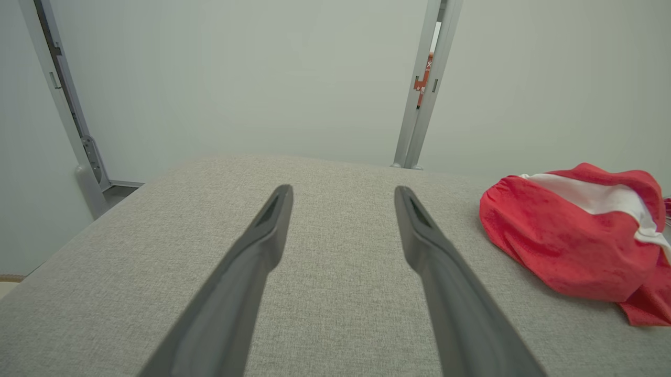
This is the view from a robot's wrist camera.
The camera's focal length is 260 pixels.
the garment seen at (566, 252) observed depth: 0.239 m
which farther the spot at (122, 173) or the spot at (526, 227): the spot at (122, 173)
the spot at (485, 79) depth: 0.682 m
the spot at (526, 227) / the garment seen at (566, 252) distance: 0.044 m
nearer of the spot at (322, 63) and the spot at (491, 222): the spot at (491, 222)
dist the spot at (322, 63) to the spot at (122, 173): 0.775 m
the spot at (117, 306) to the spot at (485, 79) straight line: 0.848 m
